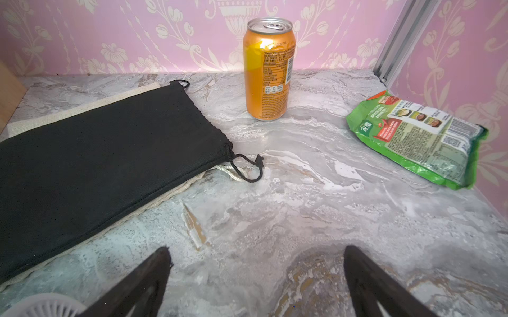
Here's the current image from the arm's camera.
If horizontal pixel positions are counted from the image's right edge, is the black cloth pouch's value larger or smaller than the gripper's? larger
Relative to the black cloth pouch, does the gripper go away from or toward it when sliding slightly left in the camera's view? toward
